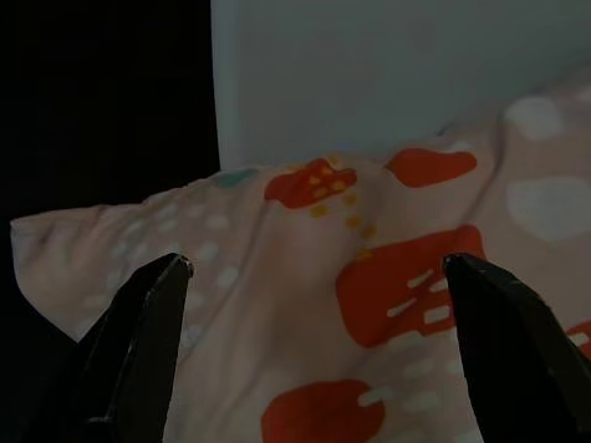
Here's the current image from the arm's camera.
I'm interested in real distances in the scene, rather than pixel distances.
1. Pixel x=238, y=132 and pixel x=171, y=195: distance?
8.7 centimeters
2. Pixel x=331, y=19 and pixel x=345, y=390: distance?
25.8 centimeters
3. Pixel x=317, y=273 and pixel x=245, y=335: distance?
5.7 centimeters
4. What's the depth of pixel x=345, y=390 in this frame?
25.9 centimeters
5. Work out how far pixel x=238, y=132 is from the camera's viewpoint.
42.2 centimeters
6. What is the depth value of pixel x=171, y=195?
37.1 centimeters
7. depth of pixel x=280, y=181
37.0 centimeters
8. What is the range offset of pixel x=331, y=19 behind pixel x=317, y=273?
6.1 centimeters
